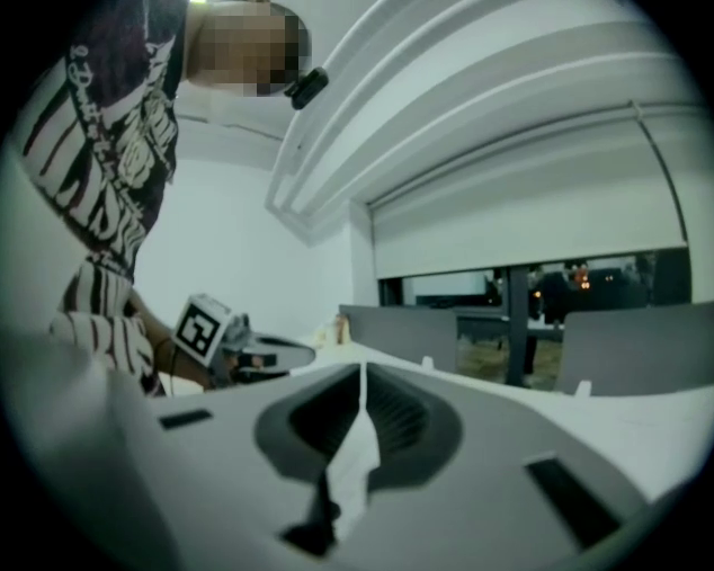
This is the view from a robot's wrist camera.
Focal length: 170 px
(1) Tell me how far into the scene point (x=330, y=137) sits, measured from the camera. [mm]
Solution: About 810 millimetres.
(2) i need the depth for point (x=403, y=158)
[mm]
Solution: About 762 millimetres.
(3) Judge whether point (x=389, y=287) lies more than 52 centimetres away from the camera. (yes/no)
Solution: Yes.
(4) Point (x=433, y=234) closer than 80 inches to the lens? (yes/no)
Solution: Yes.
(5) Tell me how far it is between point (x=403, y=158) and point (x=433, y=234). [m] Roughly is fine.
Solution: About 0.45 metres.
